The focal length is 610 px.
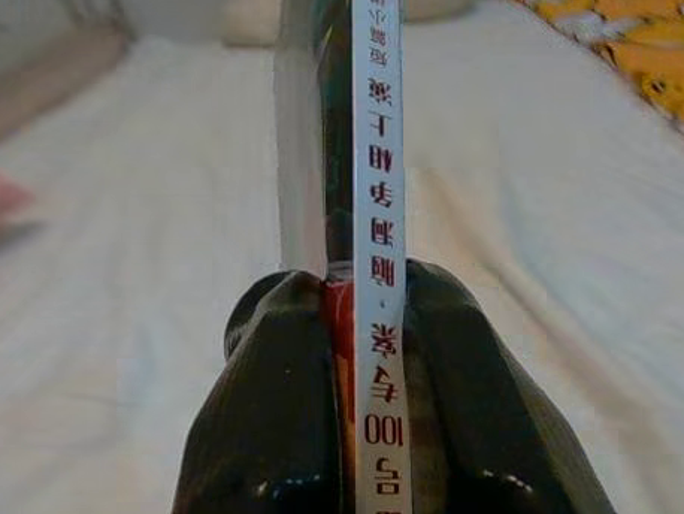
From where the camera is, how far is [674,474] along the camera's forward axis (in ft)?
0.833

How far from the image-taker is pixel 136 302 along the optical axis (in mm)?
409

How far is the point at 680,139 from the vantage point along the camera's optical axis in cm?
54.4

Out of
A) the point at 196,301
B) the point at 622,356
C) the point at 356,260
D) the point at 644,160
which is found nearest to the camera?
the point at 356,260

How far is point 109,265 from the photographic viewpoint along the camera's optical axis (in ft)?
1.504

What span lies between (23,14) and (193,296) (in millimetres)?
809

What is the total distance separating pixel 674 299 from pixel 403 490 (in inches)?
13.30

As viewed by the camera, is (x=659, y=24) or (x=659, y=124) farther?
(x=659, y=24)

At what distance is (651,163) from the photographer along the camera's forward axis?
0.512 m

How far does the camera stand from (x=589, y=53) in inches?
30.82

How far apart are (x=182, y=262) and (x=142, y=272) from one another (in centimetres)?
3.0

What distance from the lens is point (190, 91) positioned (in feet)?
2.786

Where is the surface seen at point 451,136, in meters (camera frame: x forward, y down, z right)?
(0.604, -0.118, 0.107)

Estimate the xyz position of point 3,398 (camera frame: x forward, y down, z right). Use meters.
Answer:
(0.339, 0.080, -0.192)

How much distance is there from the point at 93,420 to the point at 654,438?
0.268m

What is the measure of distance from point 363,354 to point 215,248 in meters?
0.405

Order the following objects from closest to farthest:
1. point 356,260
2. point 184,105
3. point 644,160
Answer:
1. point 356,260
2. point 644,160
3. point 184,105

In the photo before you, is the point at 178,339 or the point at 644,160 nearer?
the point at 178,339

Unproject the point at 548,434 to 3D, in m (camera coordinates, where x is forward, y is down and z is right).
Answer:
(0.064, 0.018, 0.021)

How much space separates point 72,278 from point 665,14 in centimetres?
85.0

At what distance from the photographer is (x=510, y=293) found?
0.374 meters

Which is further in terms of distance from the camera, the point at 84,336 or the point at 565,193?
the point at 565,193

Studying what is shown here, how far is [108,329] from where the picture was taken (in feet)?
1.268
